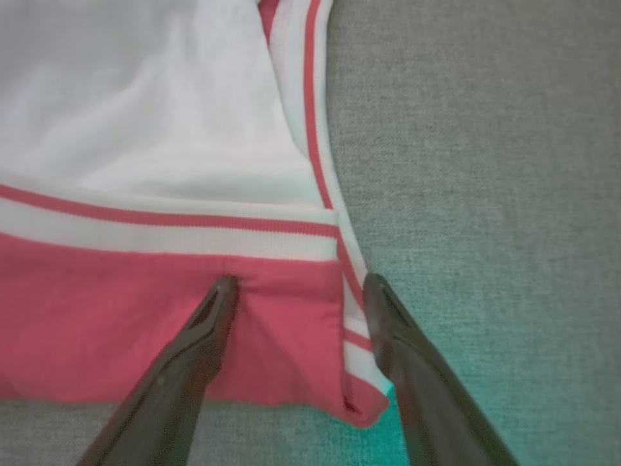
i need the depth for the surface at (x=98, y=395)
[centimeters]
Approximately 8.8 centimeters
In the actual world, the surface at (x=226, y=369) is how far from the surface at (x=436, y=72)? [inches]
Approximately 5.0 inches
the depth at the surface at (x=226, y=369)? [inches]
Approximately 3.6 inches
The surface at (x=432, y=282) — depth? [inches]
Approximately 4.1 inches
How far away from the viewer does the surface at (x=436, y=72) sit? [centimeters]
Approximately 12.4 centimeters
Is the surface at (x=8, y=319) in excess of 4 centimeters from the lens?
Yes
